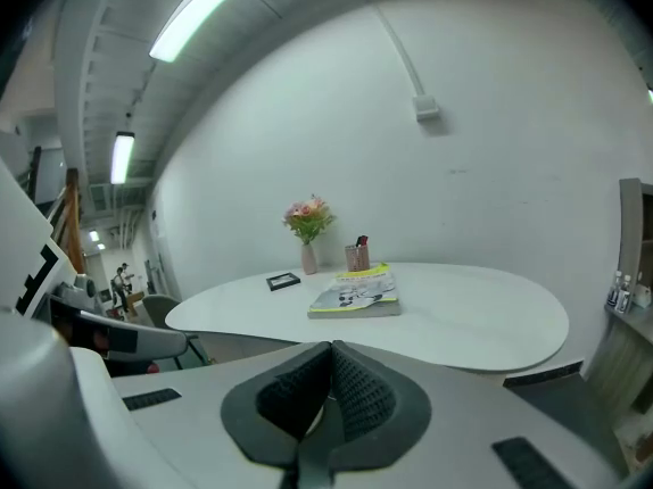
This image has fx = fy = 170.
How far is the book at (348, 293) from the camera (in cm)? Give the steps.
Physical size ≈ 18.7 cm
Endpoints: (318, 297), (395, 288)
Size in the image = √((395 - 318)² + (297 - 288)²) = 78 px
Distance = focal length × physical size / size in the image = 170 × 18.7 / 78 = 40.8 cm
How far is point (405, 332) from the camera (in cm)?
25.6
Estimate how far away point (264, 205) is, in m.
0.947
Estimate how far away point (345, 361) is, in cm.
8.6
